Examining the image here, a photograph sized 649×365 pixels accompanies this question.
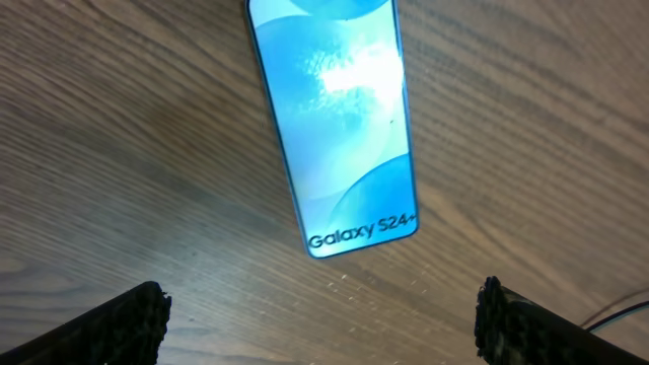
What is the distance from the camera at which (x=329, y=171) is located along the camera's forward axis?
0.19 metres

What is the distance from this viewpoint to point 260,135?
0.19m

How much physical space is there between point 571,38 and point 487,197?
110mm

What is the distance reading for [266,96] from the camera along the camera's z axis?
18.3cm

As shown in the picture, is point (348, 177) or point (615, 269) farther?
point (615, 269)

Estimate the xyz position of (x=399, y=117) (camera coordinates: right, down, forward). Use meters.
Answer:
(0.042, -0.038, 0.190)

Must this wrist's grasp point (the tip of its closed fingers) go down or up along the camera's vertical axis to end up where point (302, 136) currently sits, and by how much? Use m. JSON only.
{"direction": "up", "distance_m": 0.060}

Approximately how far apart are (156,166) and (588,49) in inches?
10.69

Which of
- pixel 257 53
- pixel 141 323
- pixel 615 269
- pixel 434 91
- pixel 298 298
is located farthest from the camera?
pixel 615 269

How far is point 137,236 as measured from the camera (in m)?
0.20

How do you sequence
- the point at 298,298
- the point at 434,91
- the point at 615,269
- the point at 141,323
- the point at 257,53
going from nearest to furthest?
the point at 141,323 < the point at 257,53 < the point at 434,91 < the point at 298,298 < the point at 615,269

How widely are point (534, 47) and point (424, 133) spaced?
0.275ft

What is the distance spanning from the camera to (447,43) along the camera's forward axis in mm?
190

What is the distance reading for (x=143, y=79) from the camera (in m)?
0.17

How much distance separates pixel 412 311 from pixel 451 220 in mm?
78

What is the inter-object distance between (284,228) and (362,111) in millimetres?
88

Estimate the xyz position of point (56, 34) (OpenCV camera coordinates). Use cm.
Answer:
(-13.1, -7.2, 15.9)

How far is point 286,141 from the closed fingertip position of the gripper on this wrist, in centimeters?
10.8

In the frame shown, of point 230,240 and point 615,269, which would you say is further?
point 615,269

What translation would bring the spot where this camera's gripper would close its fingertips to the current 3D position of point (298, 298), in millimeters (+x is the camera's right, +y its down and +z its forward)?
(-18, 47, 136)

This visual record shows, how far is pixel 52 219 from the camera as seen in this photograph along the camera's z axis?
187 mm

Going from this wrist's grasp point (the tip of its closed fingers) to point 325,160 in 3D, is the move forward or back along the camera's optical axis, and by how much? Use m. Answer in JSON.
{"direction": "forward", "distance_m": 0.096}

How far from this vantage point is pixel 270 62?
17.0 cm

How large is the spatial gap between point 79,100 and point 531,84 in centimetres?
26.1

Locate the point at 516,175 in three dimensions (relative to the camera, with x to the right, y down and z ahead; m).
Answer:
(0.132, -0.005, 0.226)

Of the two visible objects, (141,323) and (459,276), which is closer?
(141,323)

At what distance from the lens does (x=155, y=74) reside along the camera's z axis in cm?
17.1
